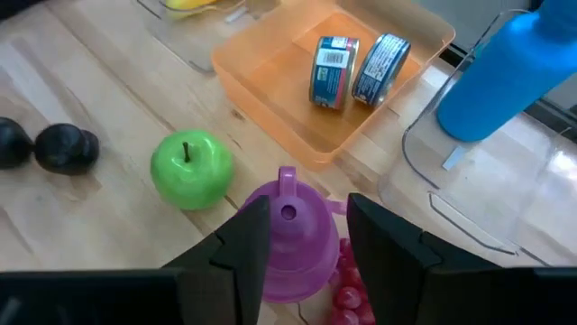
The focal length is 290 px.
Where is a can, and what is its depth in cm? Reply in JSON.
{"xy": [337, 49], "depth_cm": 31.7}
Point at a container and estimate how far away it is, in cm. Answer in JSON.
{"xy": [485, 192], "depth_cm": 34.1}
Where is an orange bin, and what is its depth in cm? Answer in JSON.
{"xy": [263, 59], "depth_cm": 40.6}
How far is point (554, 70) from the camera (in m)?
0.248
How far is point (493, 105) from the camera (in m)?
0.306
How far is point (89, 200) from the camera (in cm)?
32.4
